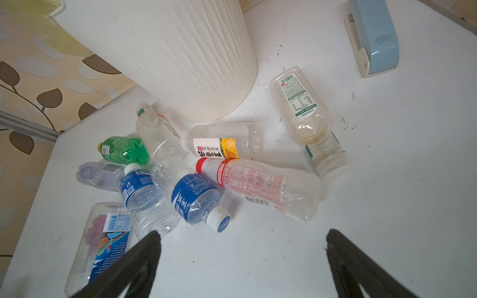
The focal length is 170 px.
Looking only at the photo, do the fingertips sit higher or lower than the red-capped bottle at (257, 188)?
lower
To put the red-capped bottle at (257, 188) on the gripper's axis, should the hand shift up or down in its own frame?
down
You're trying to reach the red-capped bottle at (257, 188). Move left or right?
right
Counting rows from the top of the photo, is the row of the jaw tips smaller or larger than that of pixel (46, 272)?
smaller
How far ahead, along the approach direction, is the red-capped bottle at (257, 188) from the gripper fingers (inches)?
about 4.1 inches
